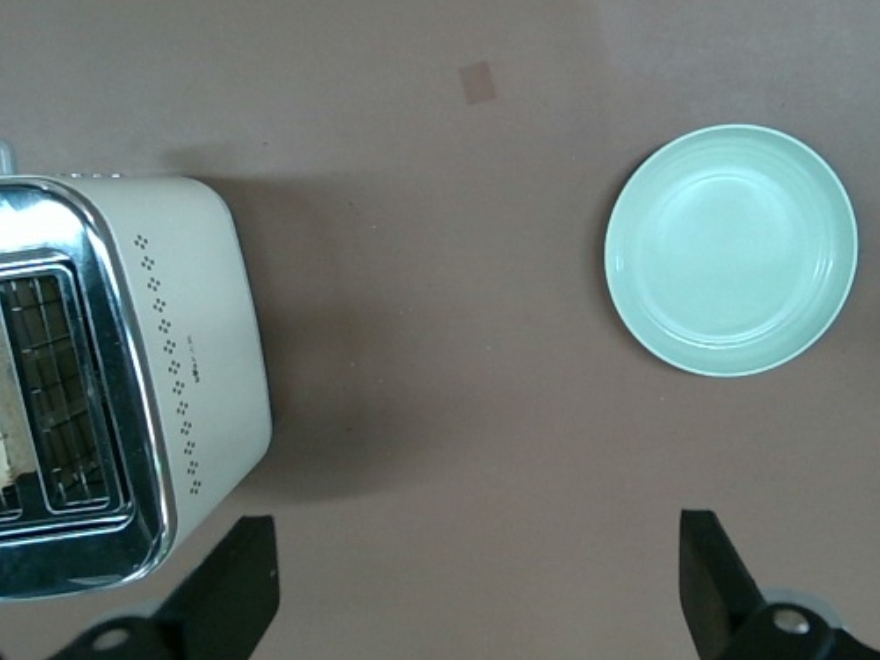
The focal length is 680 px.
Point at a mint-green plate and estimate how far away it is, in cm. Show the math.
Position in the image: (733, 244)
Opposite edges: (730, 125), (730, 376)
Apparent span = 376 - 125 = 251 px
Actual span: about 20.1 cm
Distance from the camera = focal length * actual span / apparent span = 680 * 20.1 / 251 = 54.5 cm
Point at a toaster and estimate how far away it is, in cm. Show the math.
Position in the image: (111, 351)
Opposite edges: (114, 176), (114, 585)
Apparent span = 585 - 176 = 409 px
Actual span: about 24.8 cm
Distance from the camera = focal length * actual span / apparent span = 680 * 24.8 / 409 = 41.2 cm
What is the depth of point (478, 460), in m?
0.583
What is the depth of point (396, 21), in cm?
53.3
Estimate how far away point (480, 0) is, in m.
0.530
